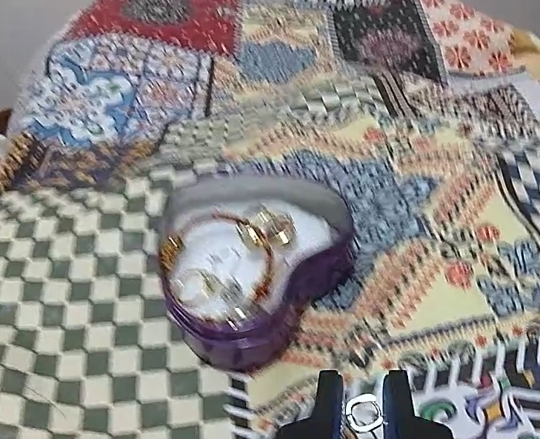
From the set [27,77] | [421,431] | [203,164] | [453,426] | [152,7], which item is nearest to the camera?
[421,431]

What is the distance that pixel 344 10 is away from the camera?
67.0cm

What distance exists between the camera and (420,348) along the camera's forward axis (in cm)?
16.4

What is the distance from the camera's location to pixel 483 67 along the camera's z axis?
1.873 feet

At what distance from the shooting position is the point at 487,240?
0.699ft

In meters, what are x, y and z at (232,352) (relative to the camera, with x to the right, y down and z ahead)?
(-0.018, 0.058, 0.195)

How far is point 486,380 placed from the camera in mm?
151

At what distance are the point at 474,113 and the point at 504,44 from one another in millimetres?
295

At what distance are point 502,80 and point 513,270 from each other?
1.496 ft

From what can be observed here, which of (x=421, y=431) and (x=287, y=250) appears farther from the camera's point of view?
(x=287, y=250)

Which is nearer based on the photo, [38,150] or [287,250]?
[287,250]

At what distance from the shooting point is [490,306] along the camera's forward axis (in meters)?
0.176

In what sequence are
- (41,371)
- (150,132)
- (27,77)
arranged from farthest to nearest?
(27,77), (150,132), (41,371)

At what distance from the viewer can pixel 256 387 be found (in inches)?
7.53

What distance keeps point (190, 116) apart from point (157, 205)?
0.212 metres

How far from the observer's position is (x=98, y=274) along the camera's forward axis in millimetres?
241

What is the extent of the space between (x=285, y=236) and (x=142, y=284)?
8.2 centimetres

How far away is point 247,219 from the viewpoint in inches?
9.31

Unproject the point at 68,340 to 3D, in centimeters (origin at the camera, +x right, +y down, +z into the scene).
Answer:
(-10.7, 5.8, 21.4)

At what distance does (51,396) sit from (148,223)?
114 mm

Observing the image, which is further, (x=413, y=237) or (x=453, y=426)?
(x=413, y=237)

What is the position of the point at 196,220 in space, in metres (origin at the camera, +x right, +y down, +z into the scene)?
(-0.039, 0.000, 0.241)

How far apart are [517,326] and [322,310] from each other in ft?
0.303
